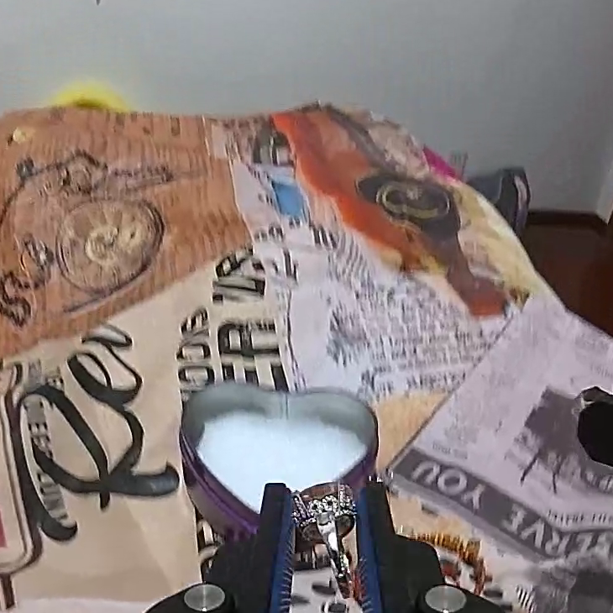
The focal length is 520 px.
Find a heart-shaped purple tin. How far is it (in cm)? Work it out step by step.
Location: (258, 437)
Edge pixels: (184, 467), (377, 433)
Apparent size = √((377 − 184)² + (467 − 433)²) = 196 px
Physical size ≈ 9.8 cm
Depth = focal length × physical size ÷ apparent size = 520 × 9.8 ÷ 196 = 26.0 cm
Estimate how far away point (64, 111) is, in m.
0.643
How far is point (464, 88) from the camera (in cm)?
151.1
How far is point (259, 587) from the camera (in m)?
0.085
